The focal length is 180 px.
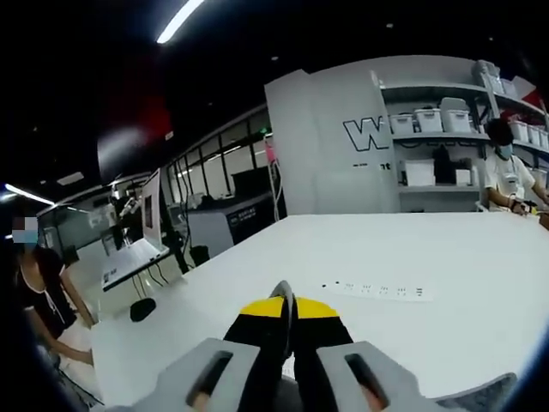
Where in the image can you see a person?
(507,172)

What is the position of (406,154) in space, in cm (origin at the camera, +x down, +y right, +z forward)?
(-72.7, 150.2, 177.9)

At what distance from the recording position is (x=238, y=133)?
12.536ft

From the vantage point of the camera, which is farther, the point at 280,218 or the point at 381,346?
the point at 280,218

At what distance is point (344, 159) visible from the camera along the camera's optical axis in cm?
223.2

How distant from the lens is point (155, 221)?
0.472 metres

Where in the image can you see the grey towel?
(480, 399)

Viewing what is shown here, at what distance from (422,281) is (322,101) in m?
2.514

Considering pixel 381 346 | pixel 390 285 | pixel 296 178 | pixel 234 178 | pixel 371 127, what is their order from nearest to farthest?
pixel 381 346
pixel 390 285
pixel 371 127
pixel 296 178
pixel 234 178

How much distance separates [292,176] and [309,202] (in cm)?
44.3

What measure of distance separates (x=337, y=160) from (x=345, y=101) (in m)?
0.854

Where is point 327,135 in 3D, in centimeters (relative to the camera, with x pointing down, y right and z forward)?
(-106.3, 58.2, 224.0)

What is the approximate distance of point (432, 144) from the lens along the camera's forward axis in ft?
5.080

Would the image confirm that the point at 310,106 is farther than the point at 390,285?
Yes

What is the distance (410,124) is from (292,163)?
1697mm

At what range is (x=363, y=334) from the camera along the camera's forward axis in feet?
0.766

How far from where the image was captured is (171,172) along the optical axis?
519.0cm

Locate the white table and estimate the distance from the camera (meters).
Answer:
[412, 249], 0.438 meters

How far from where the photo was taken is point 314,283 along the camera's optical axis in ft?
1.367

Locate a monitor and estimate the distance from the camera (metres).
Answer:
[153, 215], 0.491 metres

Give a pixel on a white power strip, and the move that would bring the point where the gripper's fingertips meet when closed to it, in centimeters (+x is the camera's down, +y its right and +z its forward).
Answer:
[377, 290], offset (11.1, 19.2, 20.3)

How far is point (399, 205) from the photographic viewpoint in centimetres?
195.6
